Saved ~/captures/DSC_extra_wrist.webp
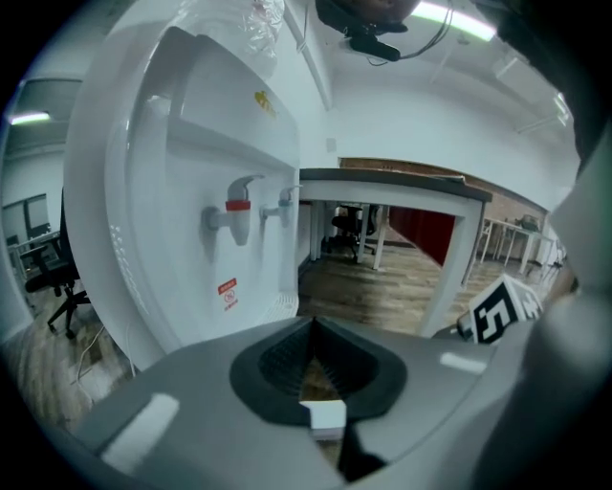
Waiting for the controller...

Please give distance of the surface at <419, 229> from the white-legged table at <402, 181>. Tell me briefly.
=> 0.535 m or so.
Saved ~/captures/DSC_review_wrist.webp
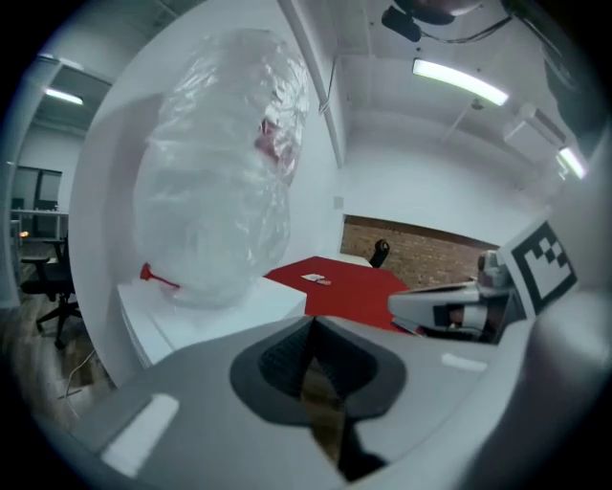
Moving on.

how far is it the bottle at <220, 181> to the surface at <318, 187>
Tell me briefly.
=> Best guess: 1.202 m.
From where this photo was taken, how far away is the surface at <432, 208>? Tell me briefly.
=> Approximately 1.736 m.
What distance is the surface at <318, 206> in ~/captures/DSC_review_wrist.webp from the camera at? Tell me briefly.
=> Somewhere near 1.327 m.
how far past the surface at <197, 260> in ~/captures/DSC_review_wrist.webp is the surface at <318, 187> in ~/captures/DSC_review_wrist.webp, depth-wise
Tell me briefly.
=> Something like 1.092 m.
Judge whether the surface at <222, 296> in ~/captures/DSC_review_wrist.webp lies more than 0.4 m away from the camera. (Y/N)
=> N.
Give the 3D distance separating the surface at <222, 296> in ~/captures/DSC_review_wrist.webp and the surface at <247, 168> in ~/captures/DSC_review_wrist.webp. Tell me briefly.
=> ~0.170 m
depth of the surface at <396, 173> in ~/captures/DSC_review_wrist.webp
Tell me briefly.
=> Close to 1.854 m.
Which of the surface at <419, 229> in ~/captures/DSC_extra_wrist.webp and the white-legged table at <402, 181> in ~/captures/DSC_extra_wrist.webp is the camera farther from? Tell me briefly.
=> Farther: the surface at <419, 229> in ~/captures/DSC_extra_wrist.webp
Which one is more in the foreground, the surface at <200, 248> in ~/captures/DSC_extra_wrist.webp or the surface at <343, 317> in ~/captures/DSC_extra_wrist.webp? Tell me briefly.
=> The surface at <200, 248> in ~/captures/DSC_extra_wrist.webp is nearer.
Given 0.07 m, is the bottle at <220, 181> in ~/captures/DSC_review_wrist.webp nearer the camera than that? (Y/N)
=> N.
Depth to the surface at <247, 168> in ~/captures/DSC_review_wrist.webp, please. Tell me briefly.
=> Estimated at 0.143 m.
